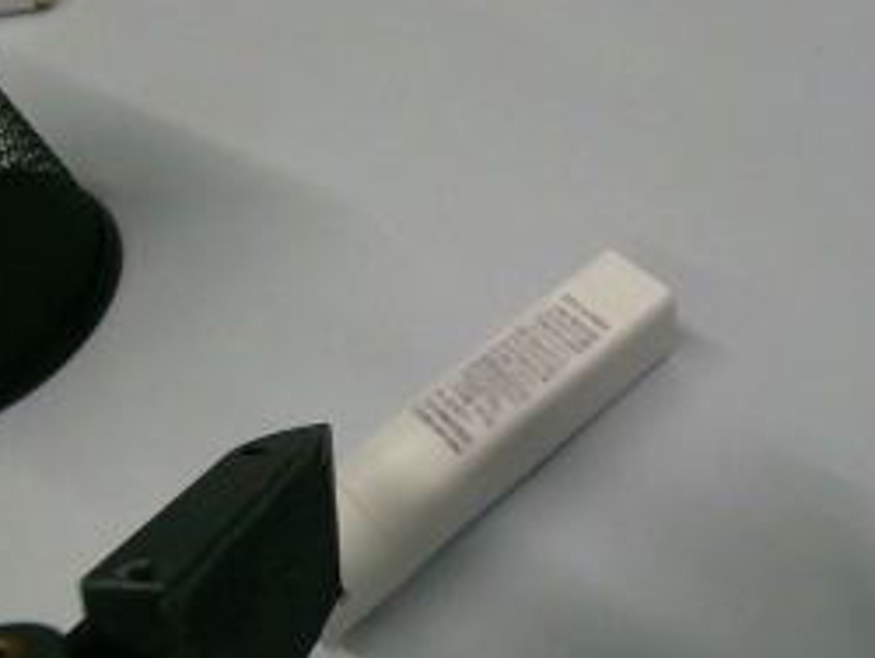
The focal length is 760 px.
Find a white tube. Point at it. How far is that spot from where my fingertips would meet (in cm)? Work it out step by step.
Where the fingertips would meet: at (615, 453), depth: about 11.2 cm
White tube: at (512, 400), depth: about 13.4 cm
Ahead = object depth - fingertip depth = 13.4 - 11.2 = 2.2 cm
Right of the fingertips: about -1.6 cm
Down from the fingertips: about -0.8 cm
Total distance = sqrt(ahead^2 + right^2 + down^2) = sqrt(2.2^2 + (-1.6)^2 + (-0.8)^2) = 2.8 cm
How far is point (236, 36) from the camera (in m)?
0.231
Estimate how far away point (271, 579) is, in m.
0.074
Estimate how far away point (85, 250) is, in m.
0.179
